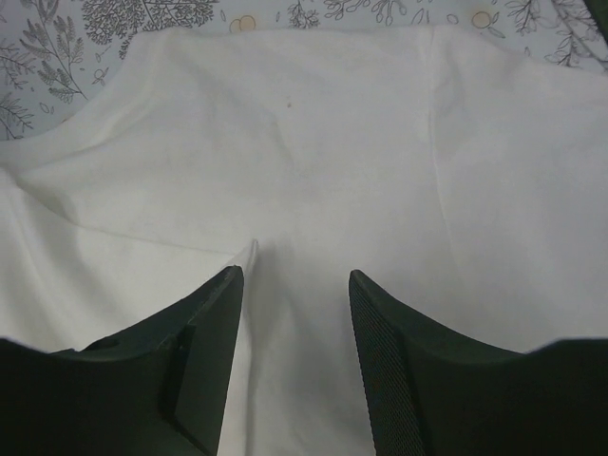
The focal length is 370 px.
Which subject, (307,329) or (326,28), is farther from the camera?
(326,28)

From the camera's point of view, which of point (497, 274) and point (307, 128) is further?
point (307, 128)

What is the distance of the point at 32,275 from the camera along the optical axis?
8.12 inches

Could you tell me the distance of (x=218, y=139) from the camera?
19.9cm

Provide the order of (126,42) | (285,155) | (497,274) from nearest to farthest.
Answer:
(497,274)
(285,155)
(126,42)

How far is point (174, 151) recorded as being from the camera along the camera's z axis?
0.665 ft

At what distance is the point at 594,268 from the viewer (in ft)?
0.525

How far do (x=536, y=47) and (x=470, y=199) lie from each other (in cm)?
8.2

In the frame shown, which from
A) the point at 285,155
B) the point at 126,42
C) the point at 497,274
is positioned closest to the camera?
the point at 497,274

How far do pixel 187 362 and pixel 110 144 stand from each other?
173 millimetres

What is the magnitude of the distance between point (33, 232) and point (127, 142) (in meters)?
0.075

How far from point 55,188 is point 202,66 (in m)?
0.109

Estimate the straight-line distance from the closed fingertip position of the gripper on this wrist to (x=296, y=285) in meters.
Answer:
0.033

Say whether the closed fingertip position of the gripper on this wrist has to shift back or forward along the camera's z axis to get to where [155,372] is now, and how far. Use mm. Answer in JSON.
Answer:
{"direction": "back", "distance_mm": 88}

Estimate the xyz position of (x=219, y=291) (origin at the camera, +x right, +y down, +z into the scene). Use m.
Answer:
(-0.023, 0.018, 0.113)

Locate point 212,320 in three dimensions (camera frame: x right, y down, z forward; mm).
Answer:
(-23, 24, 100)

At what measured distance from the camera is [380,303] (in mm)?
102

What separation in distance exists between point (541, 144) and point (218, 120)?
16.1cm

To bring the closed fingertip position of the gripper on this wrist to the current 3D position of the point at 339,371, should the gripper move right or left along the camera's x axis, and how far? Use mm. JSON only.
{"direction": "right", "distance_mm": 21}

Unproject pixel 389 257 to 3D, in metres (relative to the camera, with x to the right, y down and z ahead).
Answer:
(0.044, 0.012, 0.175)

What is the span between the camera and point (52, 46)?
228mm

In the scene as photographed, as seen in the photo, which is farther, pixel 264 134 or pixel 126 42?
pixel 126 42

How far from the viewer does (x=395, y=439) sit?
78mm

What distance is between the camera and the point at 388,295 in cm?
11.1

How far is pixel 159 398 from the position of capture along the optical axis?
0.205ft

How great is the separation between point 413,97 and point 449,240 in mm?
73

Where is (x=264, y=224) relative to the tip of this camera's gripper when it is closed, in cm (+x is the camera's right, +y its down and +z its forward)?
(-1.5, -2.1, 3.9)
